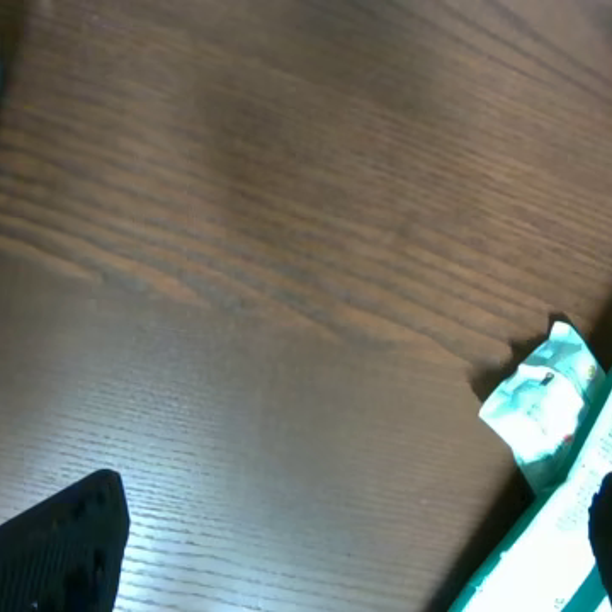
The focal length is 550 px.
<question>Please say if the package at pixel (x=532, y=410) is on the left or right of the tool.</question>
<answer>right</answer>
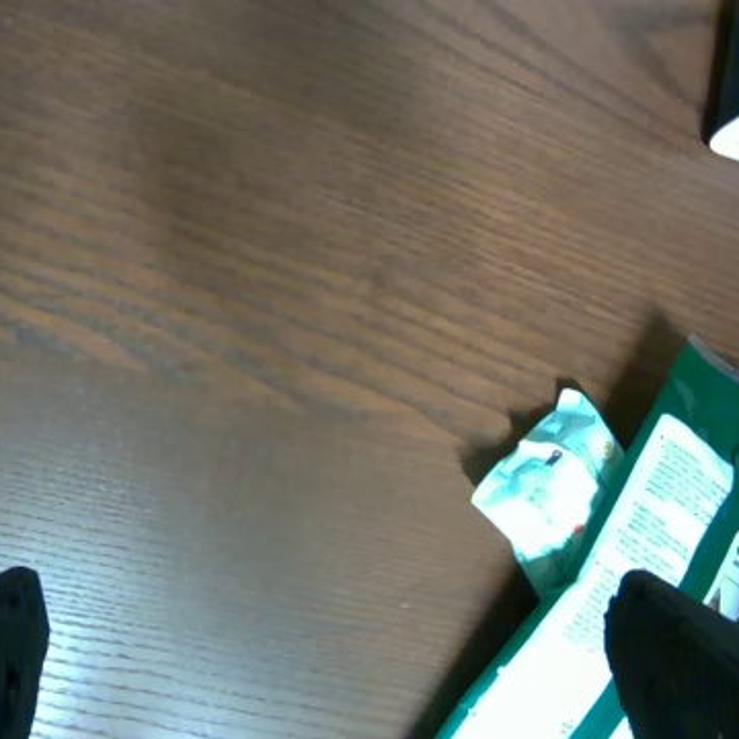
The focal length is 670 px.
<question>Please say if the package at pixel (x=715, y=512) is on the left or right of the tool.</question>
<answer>right</answer>
